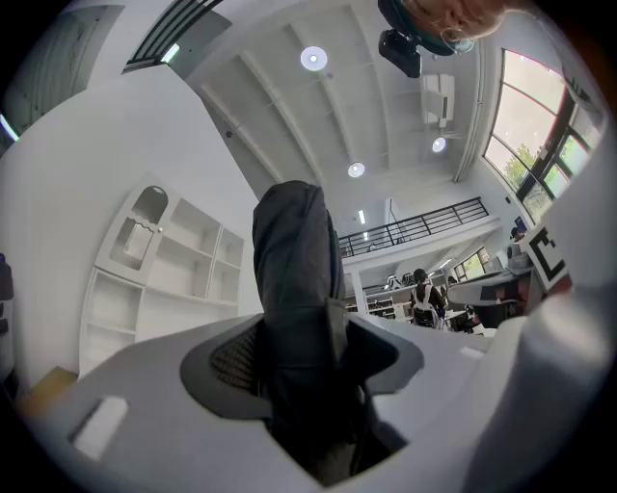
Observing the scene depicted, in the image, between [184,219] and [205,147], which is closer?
[184,219]

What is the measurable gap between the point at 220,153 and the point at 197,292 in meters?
1.644

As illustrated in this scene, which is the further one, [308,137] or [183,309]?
[308,137]

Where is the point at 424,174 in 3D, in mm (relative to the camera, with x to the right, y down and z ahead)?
(5258, -3009, 4848)

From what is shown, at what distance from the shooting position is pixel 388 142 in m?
4.124

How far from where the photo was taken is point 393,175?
5.258 meters

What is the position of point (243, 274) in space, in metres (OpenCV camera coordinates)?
(-0.644, 0.335, 1.487)

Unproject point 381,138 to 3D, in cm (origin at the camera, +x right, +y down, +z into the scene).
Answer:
(275.5, -374.4, 408.5)

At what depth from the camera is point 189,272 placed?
3.143 ft

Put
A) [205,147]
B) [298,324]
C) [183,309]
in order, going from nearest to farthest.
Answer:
[298,324], [183,309], [205,147]

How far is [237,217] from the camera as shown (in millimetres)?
1610

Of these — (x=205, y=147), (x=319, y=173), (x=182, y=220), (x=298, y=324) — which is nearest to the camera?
(x=298, y=324)

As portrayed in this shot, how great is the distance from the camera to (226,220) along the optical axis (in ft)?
4.670

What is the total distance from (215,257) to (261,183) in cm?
472.5

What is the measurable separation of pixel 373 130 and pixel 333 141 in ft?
4.775

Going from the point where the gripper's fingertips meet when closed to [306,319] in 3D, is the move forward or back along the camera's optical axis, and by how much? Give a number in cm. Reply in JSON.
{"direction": "back", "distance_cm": 2.0}

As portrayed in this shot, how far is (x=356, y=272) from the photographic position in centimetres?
433.4

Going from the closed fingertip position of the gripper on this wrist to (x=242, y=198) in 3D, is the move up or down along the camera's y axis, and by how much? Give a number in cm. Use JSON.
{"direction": "up", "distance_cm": 64.7}

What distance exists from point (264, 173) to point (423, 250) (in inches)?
234.21

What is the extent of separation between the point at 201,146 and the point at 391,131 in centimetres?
566.5

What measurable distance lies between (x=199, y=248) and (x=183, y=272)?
0.806ft

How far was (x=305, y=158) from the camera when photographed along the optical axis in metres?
4.908

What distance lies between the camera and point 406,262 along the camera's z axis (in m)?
4.133

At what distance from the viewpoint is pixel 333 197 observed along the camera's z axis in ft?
20.560

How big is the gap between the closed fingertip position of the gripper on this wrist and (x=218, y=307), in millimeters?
1351

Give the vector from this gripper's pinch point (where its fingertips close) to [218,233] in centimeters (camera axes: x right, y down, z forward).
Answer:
(-68.8, -13.8, 96.1)
